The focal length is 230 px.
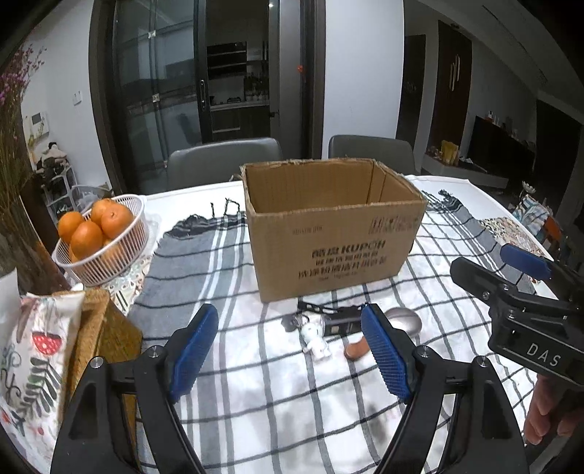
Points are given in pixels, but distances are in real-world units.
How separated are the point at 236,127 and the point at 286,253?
319.8 centimetres

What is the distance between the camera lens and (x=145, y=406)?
4.6 centimetres

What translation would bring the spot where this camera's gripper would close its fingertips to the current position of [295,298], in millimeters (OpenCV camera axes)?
(9, 38, 191)

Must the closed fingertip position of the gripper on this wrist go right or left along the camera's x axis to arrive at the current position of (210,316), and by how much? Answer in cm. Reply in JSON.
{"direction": "left", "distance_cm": 4.0}

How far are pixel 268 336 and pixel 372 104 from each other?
5.178ft

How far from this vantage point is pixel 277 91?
1301 mm

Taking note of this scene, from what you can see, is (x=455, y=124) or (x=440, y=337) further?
(x=455, y=124)

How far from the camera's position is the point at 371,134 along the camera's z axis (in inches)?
54.39

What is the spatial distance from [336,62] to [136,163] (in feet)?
5.08

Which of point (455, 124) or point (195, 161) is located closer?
point (195, 161)

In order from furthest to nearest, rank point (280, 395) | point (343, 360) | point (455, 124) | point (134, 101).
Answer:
point (455, 124) > point (134, 101) > point (343, 360) > point (280, 395)

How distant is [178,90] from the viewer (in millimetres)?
1051

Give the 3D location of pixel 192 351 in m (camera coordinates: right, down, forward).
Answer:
(-0.041, 0.044, 0.081)

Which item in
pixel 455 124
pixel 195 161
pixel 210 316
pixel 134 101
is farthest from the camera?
pixel 455 124

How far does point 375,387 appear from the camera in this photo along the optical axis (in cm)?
21.6

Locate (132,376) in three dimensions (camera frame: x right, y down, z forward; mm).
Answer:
(-60, 49, 59)

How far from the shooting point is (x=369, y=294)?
32.5 centimetres

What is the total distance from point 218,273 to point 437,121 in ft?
9.96

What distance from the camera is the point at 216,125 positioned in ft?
9.05

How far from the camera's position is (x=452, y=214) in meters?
0.52

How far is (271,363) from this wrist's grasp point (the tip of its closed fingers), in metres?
0.16

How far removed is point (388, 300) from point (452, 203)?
1.591ft

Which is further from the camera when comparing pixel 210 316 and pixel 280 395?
pixel 280 395

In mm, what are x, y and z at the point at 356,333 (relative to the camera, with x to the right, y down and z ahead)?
(89, 115, 275)

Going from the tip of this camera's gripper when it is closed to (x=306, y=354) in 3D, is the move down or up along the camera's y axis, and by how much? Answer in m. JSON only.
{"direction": "down", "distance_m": 0.097}

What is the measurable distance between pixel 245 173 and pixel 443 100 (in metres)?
3.01

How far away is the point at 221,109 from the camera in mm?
2614
